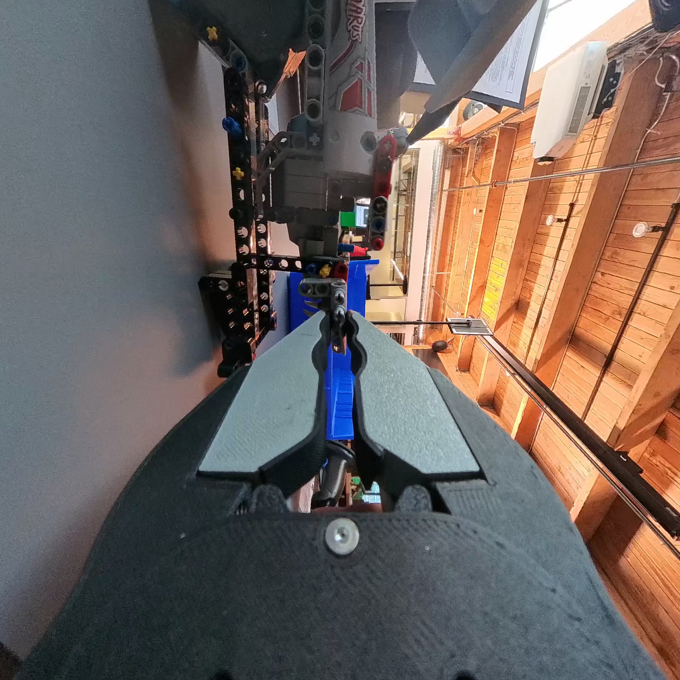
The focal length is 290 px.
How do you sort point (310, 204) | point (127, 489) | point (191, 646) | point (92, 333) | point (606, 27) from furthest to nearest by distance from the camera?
point (606, 27)
point (310, 204)
point (92, 333)
point (127, 489)
point (191, 646)

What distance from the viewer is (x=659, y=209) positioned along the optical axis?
2461 mm

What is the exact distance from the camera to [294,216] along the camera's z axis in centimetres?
15.9

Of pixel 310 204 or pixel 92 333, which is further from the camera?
pixel 310 204

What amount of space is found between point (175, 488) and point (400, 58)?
1.493 feet

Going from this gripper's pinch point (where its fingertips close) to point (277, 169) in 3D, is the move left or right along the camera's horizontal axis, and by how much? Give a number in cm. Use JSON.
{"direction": "left", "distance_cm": 3.3}

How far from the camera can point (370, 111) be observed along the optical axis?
0.118 meters

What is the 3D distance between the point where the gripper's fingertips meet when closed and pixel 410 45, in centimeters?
35.6

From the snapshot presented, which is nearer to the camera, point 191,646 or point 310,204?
point 191,646

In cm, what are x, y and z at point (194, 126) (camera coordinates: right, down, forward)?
(-6.8, -10.0, 13.4)

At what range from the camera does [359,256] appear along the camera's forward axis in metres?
0.459

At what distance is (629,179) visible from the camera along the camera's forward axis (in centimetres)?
274.4

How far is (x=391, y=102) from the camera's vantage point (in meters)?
0.374

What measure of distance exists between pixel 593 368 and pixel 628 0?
14.278 feet

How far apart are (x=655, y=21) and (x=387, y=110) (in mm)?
264

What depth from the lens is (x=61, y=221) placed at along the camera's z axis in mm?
73

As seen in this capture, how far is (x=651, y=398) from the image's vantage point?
2.320 m

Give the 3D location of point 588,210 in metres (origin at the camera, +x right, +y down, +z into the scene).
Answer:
(2.524, -1.320, 2.902)

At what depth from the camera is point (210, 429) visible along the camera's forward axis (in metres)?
0.073

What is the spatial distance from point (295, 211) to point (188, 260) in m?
0.064

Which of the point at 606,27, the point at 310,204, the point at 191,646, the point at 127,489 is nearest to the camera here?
the point at 191,646

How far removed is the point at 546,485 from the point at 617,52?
4001 millimetres

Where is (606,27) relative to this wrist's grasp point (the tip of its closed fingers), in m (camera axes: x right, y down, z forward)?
(2.199, -2.564, 2.200)

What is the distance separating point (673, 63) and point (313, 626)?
423.2 cm

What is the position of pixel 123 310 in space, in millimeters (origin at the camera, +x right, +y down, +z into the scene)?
(-71, -10, 93)

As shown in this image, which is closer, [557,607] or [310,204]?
[557,607]

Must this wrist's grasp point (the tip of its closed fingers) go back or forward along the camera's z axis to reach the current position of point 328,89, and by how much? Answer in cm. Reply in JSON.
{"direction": "back", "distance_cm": 4.1}
